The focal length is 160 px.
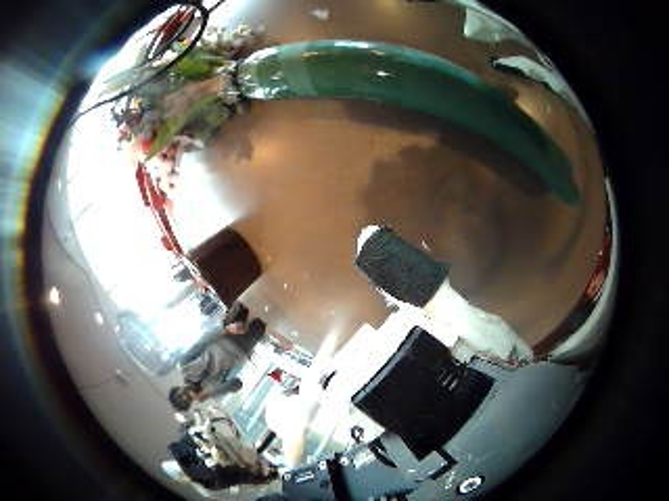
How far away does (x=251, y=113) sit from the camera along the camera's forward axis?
11.7cm

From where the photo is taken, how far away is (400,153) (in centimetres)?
9.2

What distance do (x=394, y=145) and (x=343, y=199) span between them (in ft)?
0.194

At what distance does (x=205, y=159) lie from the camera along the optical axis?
0.186 metres

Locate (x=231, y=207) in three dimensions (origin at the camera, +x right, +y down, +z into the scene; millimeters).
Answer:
(-152, -62, 218)

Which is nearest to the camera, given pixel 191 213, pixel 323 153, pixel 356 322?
pixel 323 153

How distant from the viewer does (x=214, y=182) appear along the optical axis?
0.674ft

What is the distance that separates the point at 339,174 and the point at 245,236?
194 mm

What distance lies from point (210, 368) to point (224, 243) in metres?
1.201

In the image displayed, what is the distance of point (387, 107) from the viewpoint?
7.8 centimetres

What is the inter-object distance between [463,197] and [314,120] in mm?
125

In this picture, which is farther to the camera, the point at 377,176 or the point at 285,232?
the point at 285,232

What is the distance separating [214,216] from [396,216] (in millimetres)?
311

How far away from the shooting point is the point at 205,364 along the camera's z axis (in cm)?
74.3

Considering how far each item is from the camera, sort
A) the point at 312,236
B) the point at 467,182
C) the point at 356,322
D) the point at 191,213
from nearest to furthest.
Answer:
1. the point at 467,182
2. the point at 312,236
3. the point at 356,322
4. the point at 191,213

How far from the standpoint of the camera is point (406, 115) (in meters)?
0.076

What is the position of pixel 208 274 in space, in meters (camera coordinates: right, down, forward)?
(-0.171, 0.039, 0.188)

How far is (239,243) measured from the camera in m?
0.239

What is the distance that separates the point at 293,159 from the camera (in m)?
0.131

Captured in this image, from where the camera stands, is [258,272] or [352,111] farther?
[258,272]

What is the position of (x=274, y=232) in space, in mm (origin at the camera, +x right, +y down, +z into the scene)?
(-70, -19, 200)

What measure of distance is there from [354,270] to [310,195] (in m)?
0.092

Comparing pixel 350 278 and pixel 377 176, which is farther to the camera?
pixel 350 278
